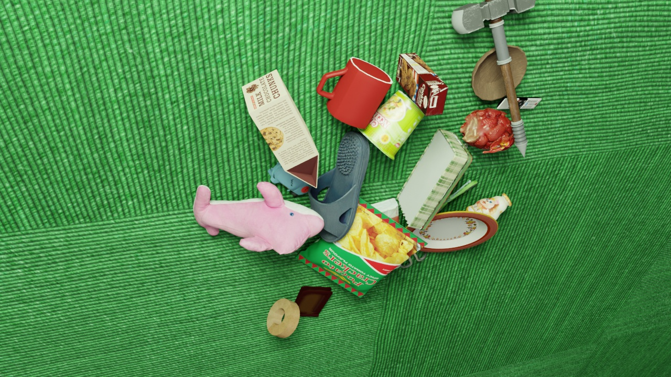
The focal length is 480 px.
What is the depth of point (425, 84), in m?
0.839
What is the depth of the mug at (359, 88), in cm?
86.3
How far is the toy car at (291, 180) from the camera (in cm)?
99.0
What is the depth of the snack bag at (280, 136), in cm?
87.7
